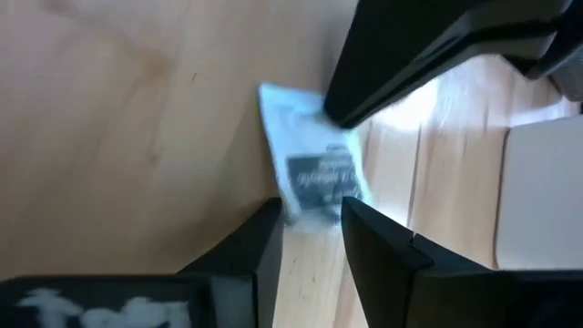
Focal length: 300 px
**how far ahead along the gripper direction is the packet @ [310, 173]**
Approximately 0.9 cm.

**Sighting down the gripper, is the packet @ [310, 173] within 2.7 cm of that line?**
Yes.

